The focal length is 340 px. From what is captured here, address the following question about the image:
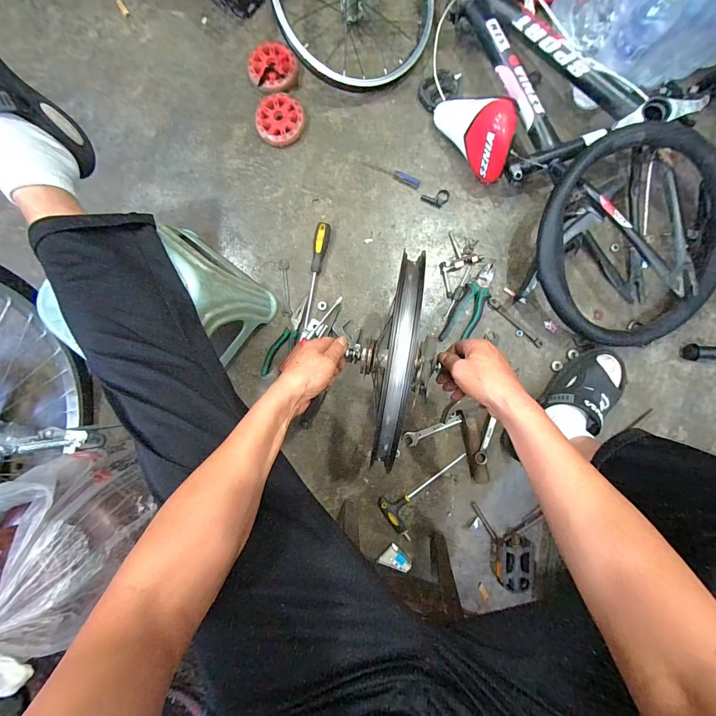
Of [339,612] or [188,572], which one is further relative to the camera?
[339,612]

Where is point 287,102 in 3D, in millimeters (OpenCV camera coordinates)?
(-145, -527, 695)

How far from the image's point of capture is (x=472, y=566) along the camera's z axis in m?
0.712

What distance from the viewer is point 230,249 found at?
724 mm

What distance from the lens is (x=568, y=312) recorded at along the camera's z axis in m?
0.618

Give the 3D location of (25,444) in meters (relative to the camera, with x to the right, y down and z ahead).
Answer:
(-0.482, 0.125, 0.489)

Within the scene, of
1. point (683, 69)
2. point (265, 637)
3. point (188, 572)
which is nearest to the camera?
point (188, 572)

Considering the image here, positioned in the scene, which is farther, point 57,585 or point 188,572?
point 57,585

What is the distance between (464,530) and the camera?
71.4 cm

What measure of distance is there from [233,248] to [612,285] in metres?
0.784

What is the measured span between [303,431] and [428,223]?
20.03 inches

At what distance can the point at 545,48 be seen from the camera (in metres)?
0.615

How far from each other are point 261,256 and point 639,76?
81.3 centimetres

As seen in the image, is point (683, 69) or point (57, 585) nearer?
point (57, 585)

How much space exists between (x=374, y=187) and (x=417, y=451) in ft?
1.839

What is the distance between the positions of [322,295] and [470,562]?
0.645 metres

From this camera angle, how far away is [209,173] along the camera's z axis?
2.381ft

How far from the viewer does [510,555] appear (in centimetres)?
67.8

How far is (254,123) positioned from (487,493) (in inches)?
36.32

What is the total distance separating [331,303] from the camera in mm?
710

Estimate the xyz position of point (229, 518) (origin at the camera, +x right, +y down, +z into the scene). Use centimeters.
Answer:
(-12.7, 15.8, 33.4)

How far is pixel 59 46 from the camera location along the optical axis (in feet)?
2.367

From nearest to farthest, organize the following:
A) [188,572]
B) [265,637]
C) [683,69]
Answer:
[188,572] → [265,637] → [683,69]
